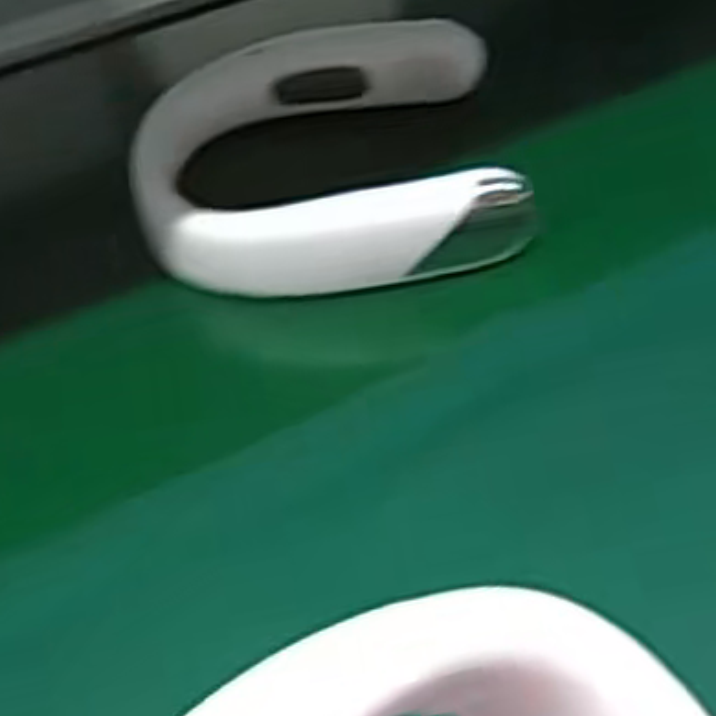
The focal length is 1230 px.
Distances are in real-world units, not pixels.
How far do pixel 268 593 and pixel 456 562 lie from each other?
86mm

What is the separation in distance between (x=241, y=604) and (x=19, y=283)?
4.708 feet

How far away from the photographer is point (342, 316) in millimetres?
613

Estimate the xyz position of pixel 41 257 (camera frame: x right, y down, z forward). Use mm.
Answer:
(-484, -156, 1899)

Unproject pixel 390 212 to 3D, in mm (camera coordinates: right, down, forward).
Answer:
(16, -72, 601)

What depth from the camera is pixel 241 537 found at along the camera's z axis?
1.904 ft

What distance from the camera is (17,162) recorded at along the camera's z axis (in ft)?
6.01

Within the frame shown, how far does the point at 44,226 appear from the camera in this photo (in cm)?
186.8

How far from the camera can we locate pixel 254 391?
595 millimetres

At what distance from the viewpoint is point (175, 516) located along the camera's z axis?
586 millimetres

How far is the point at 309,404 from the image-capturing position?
597 mm

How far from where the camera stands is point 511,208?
2.002 ft

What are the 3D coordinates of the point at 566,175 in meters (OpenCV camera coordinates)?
(0.113, -0.099, 0.656)

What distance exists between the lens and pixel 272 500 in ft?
1.91
